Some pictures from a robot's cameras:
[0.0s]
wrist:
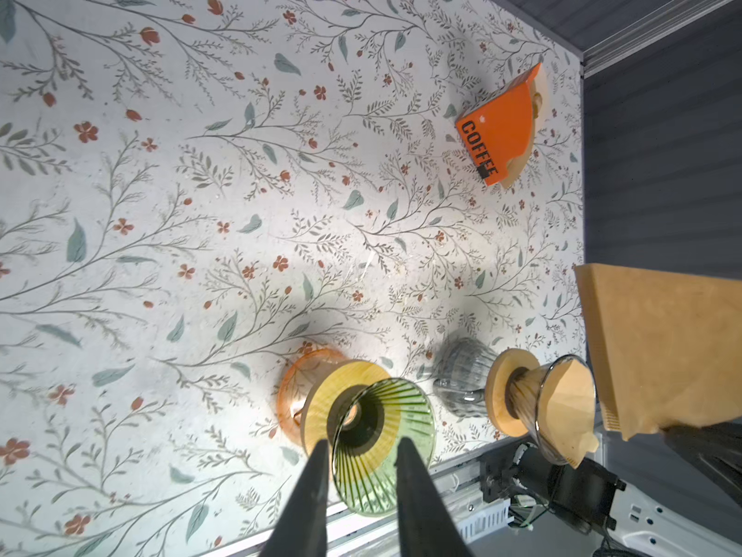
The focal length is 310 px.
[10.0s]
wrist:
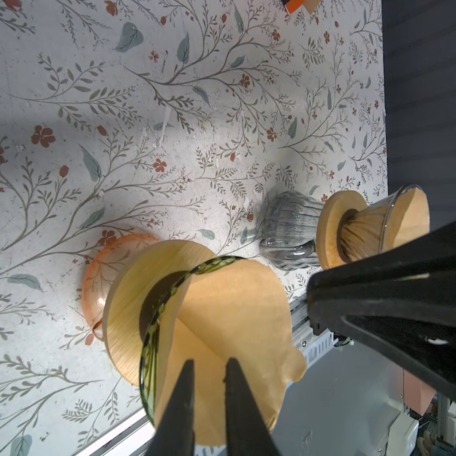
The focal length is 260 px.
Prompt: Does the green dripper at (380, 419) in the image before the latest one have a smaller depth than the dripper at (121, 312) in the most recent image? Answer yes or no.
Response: no

